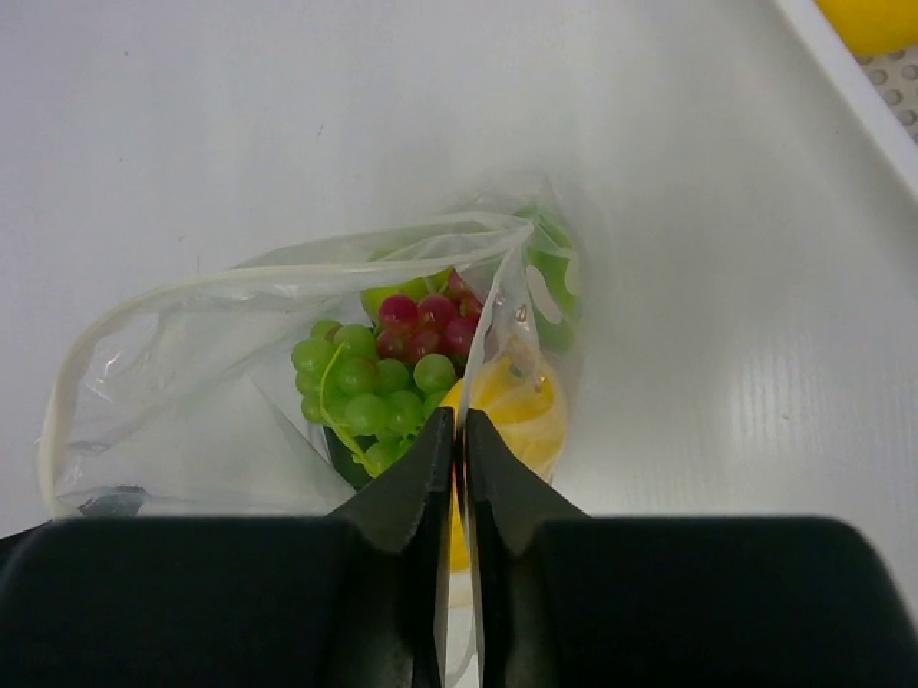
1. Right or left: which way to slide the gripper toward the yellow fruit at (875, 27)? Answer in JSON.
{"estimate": "right"}
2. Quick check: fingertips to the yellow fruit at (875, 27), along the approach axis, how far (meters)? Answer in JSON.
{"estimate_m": 0.157}
